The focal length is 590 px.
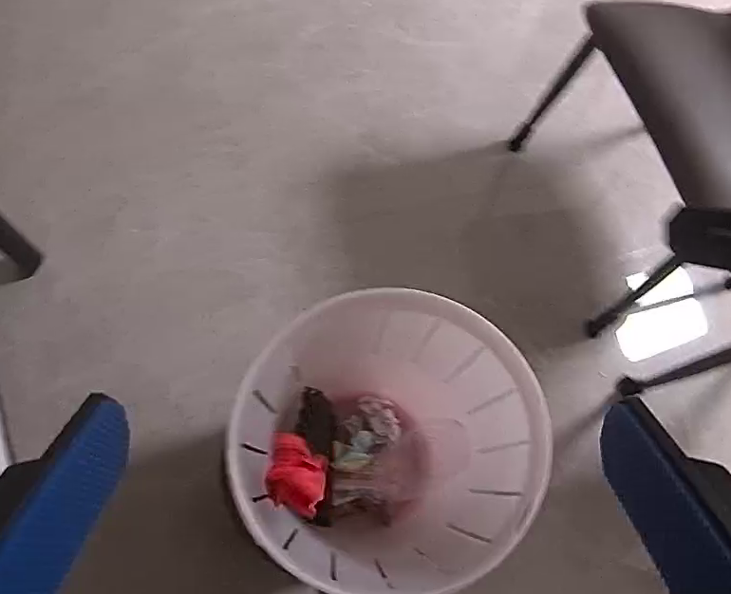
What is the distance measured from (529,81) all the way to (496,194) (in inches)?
13.77

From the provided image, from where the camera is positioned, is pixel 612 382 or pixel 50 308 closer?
pixel 50 308

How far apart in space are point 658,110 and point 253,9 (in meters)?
0.950

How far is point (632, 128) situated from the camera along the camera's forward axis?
1273mm

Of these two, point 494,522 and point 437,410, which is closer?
point 494,522

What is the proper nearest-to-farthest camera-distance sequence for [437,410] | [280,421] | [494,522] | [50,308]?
[494,522] < [280,421] < [437,410] < [50,308]

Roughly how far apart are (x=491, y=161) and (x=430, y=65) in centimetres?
27.9

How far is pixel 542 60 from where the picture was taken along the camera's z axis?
1308 millimetres

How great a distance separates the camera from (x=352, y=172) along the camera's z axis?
1118 millimetres

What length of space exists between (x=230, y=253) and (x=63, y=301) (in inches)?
12.70

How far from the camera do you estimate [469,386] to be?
540 millimetres

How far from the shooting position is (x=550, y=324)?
106.4cm

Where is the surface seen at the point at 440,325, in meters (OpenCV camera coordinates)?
(0.065, 0.025, 0.498)

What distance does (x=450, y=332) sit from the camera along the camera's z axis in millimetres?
501

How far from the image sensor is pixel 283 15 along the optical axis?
1.244 metres

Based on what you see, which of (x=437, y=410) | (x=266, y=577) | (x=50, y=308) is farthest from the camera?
(x=50, y=308)

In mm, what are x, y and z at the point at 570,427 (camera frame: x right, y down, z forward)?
(371, 242, 1001)

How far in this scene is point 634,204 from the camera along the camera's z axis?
119.2cm

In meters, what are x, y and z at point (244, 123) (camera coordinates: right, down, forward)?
(-0.246, -0.348, 1.126)

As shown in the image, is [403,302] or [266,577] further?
[266,577]

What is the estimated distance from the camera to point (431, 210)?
1114 millimetres

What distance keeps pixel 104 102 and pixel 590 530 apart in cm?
127.8

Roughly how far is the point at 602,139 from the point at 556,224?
28.9 centimetres
